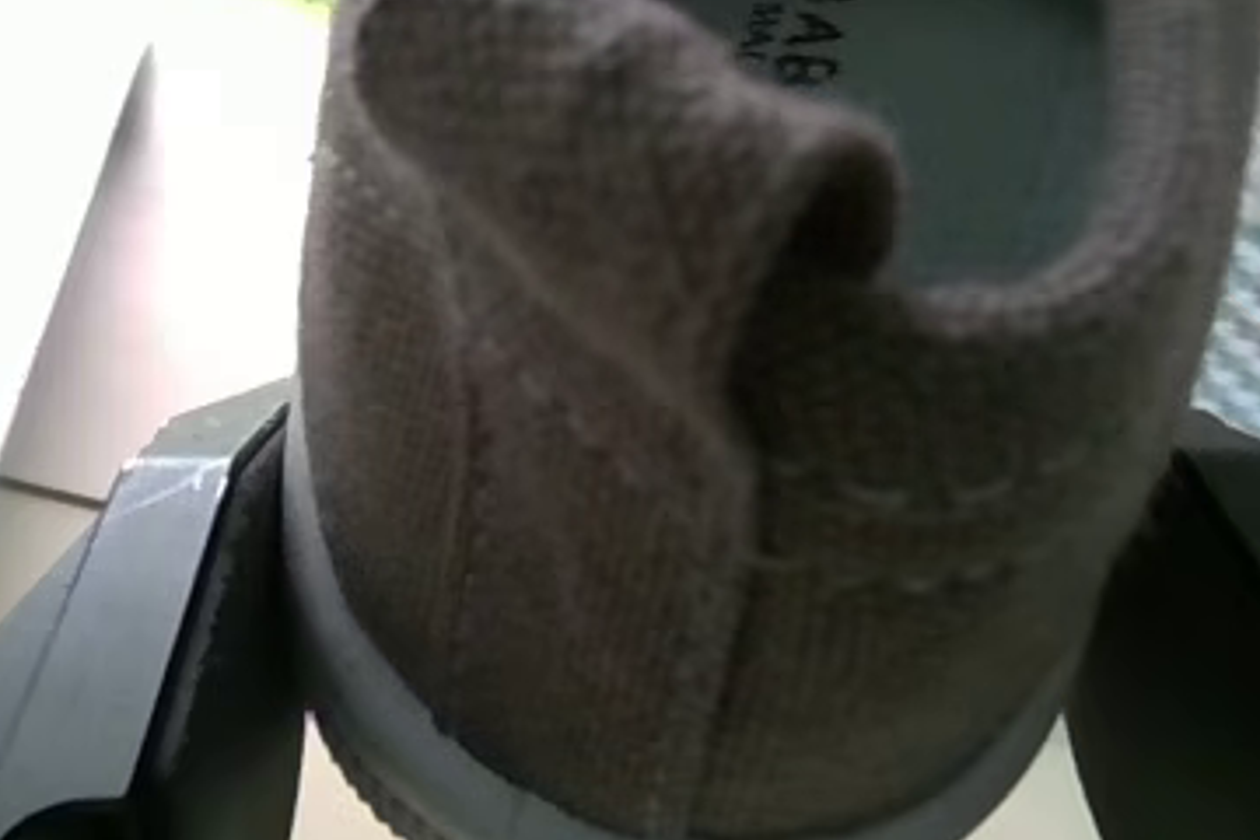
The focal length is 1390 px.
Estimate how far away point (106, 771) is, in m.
0.06
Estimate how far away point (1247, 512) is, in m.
0.07
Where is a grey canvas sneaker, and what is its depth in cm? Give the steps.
Pixel: (607, 523)
Edge pixels: (311, 214), (1228, 234)
Apparent span = √((1228 − 311)² + (234 − 214)²) = 917 px
Physical span ≈ 4.1 cm
Depth = focal length × physical span / apparent span = 1390 × 4.1 / 917 = 6.2 cm
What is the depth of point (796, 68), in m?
0.10
